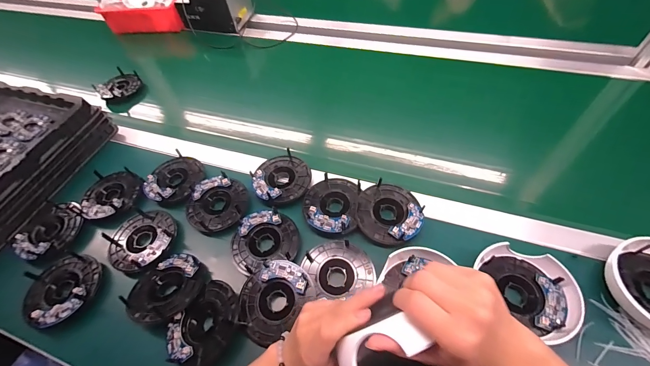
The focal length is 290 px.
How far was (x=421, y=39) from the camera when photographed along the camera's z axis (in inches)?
35.43

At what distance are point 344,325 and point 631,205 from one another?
768mm

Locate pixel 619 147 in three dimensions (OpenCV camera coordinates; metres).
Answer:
(0.677, -0.081, 0.672)

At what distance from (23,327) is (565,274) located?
71.1 cm

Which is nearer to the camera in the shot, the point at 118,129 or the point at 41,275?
the point at 41,275

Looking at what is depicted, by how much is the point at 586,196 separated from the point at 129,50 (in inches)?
57.52

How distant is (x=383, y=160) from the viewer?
540 millimetres

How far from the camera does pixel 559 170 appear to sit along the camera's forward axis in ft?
2.777

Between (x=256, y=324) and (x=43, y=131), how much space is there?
0.578 metres

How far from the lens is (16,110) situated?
60.9 centimetres

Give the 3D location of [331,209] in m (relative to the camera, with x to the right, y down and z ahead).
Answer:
(0.011, 0.042, 0.477)

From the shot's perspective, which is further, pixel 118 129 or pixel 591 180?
pixel 591 180

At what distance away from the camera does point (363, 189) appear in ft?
1.560

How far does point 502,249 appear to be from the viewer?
38.9cm

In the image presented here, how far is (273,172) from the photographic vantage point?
1.691 feet

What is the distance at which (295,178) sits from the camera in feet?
1.655

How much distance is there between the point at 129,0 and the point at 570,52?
122.5cm

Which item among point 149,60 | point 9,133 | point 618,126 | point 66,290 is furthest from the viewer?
point 149,60

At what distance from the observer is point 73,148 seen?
565 millimetres

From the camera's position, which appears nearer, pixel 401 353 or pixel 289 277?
pixel 401 353

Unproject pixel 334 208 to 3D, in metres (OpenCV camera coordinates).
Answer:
(0.016, 0.042, 0.478)

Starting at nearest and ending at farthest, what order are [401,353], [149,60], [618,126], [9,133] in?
1. [401,353]
2. [9,133]
3. [618,126]
4. [149,60]

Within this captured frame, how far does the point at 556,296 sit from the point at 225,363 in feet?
1.383
